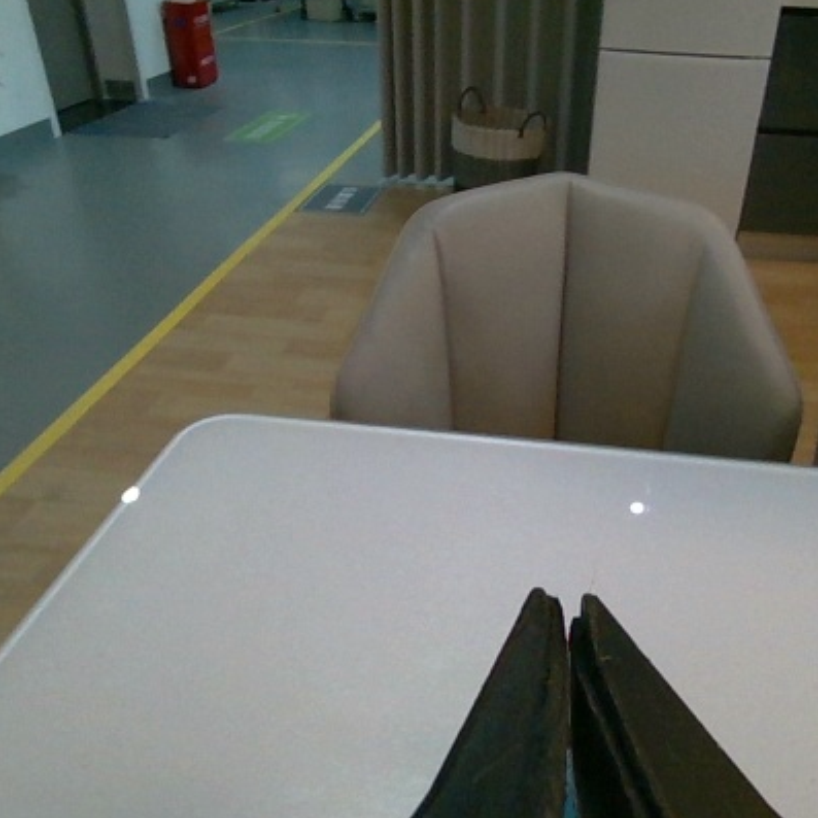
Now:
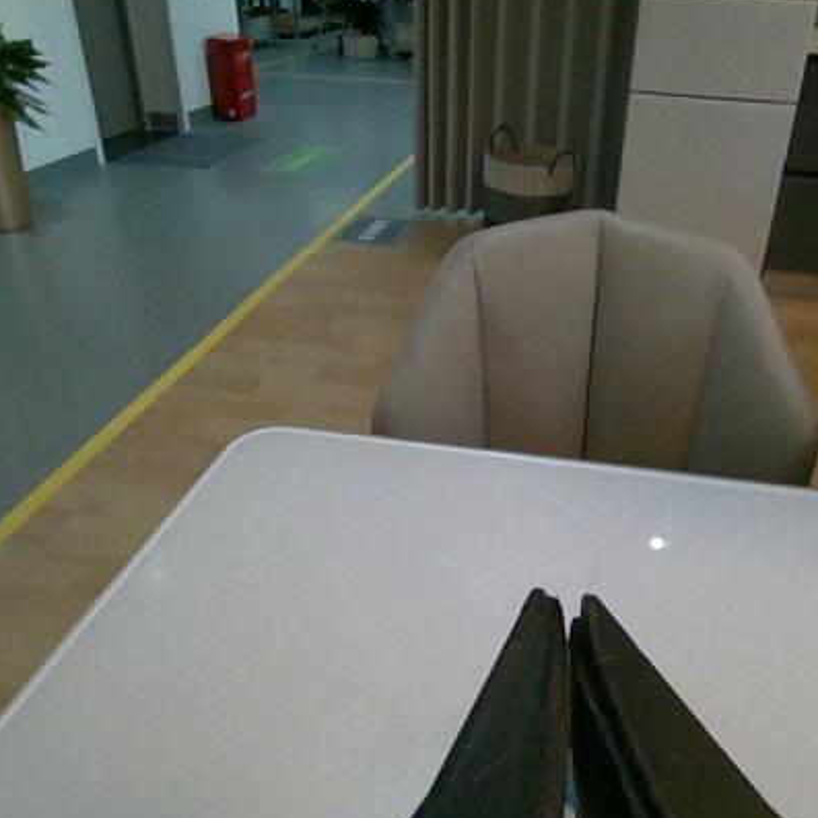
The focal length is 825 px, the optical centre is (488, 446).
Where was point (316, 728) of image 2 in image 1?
[268, 744]
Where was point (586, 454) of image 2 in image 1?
[558, 434]
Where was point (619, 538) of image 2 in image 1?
[596, 524]
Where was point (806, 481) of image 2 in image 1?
[788, 455]
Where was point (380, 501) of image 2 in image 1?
[339, 490]
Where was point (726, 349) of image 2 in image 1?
[702, 318]
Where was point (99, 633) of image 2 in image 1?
[34, 646]
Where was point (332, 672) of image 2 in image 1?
[287, 681]
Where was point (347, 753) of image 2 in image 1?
[302, 771]
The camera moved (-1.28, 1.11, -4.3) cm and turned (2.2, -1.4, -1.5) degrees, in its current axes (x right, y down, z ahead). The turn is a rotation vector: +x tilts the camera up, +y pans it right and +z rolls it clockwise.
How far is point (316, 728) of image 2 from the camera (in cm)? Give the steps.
Same point in image 1: (268, 744)
Lens distortion: small
Corrected for the turn = (268, 744) rotated by (-2.2, 1.4, 1.5) degrees = (278, 773)
Parallax in y = 773 - 728 = 45 px
Pixels from centre = 773 - 446 = 327 px
Depth = (focal length * move down - pixels from centre * move ahead) / parallax = (825 * 1.11 - 327 * (-4.3)) / 45 = (915.75 - (-1406.1)) / 45 = 2321.85 / 45 = 51.6 cm
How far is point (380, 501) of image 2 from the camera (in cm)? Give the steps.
Same point in image 1: (339, 490)
Lens distortion: small
Corrected for the turn = (339, 490) rotated by (-2.2, 1.4, 1.5) degrees = (358, 518)
Parallax in x = 358 - 380 = -22 px
Pixels from centre = 358 - 488 = -130 px
Depth = (focal length * move right - pixels from centre * move ahead) / parallax = (825 * (-1.28) - (-130) * (-4.3)) / (-22) = (-1056 - 559) / (-22) = -1615 / (-22) = 73.4 cm
